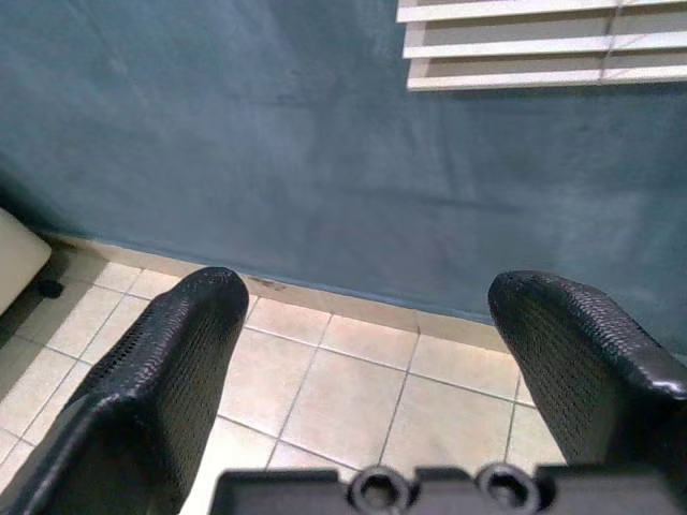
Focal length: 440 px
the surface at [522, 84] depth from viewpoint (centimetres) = 33.0
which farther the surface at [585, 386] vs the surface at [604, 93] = surface at [604, 93]
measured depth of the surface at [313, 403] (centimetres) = 83.0
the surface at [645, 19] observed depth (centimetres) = 27.5
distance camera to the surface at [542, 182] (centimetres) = 45.3
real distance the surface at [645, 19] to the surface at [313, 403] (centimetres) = 74.7
